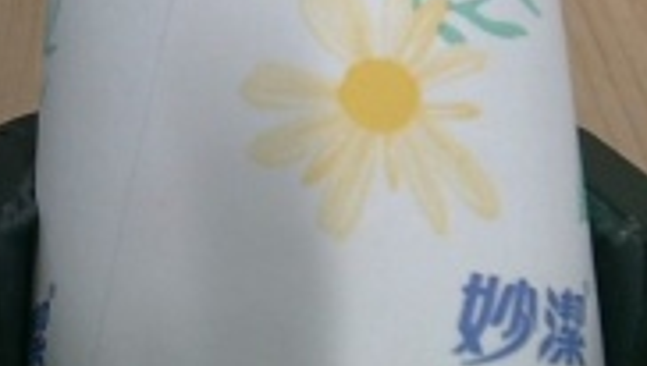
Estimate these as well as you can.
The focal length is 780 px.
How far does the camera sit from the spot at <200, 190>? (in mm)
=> 54 mm
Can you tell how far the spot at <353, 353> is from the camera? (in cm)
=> 5.3 cm
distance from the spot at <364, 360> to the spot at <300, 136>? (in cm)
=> 1.6 cm
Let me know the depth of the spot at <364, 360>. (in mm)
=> 53 mm
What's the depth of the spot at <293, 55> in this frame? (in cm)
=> 5.5 cm
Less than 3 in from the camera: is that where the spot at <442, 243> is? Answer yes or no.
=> yes
